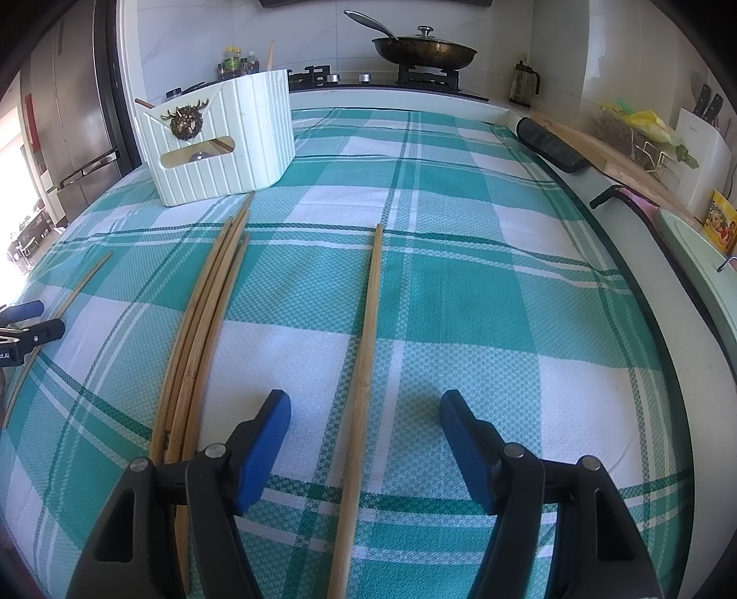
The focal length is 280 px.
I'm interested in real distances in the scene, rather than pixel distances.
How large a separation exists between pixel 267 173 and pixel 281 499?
0.279 meters

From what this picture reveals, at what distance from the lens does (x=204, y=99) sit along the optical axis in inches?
6.64

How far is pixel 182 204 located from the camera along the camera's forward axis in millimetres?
258

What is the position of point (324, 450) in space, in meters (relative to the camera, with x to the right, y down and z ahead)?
(-0.016, 0.055, 0.108)

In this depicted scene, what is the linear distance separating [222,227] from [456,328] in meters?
0.198

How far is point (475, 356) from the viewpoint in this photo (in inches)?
5.29

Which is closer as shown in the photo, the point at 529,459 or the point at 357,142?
the point at 529,459

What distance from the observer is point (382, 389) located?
0.127 m

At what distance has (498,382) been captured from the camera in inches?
4.94

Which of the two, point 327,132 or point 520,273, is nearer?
point 520,273

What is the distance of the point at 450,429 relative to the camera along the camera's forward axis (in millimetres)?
99

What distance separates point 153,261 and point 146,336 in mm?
90

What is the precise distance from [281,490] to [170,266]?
0.188 metres

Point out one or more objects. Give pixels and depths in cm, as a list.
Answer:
- cream ribbed plastic basket (221, 148): 21.4 cm
- single long bamboo chopstick (366, 350): 13.8 cm
- teal-and-white checked tablecloth (484, 286): 16.6 cm

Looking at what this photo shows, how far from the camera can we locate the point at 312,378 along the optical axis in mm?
130

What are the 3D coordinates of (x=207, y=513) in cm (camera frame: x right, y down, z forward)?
(-3.6, 4.5, 4.7)

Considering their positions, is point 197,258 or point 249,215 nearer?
point 197,258

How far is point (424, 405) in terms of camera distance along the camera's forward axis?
121 millimetres
